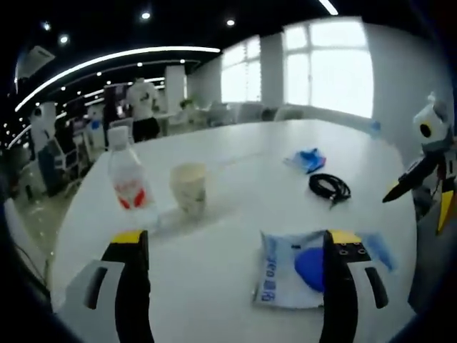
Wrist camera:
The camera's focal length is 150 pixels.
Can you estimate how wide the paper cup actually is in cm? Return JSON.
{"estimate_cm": 5.4}

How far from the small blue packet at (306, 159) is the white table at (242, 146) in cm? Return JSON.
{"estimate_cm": 27.4}

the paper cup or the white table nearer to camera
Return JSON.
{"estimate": "paper cup"}

